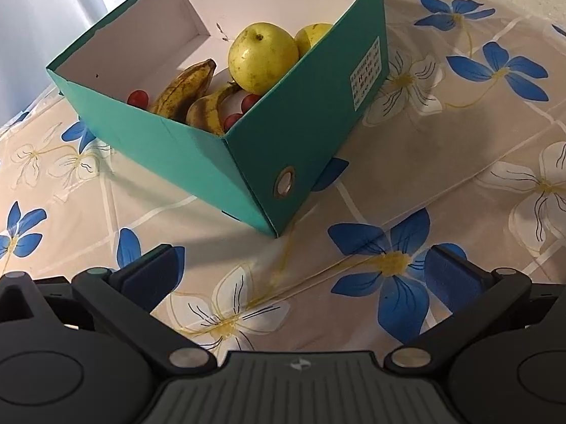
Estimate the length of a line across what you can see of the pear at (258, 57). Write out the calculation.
True span ≈ 6.2 cm
Endpoints: (235, 81), (285, 30)
Span in the image = √((285 - 235)² + (81 - 30)²) = 71 px
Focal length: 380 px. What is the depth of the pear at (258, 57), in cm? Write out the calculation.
Distance = focal length · true span / span in the image = 380 · 6.2 / 71 = 33.2 cm
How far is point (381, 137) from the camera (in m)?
0.31
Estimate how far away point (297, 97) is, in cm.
23.2
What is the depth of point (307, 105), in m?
0.25
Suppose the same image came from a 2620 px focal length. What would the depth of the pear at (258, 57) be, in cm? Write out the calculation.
Distance = focal length · true span / span in the image = 2620 · 6.2 / 71 = 228.8 cm
